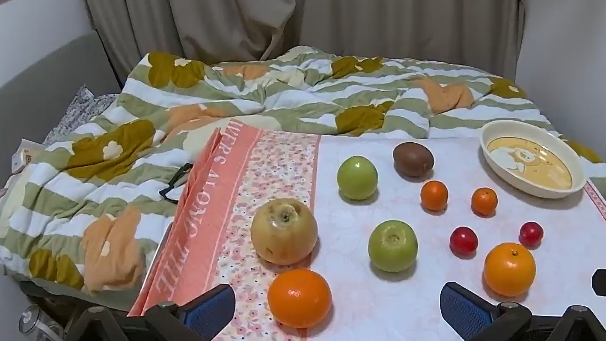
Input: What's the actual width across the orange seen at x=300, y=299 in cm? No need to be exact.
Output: 6
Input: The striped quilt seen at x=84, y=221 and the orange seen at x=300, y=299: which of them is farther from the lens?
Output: striped quilt
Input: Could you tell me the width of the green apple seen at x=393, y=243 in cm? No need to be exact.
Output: 5
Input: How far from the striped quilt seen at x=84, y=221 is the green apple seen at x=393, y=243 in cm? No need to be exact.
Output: 81
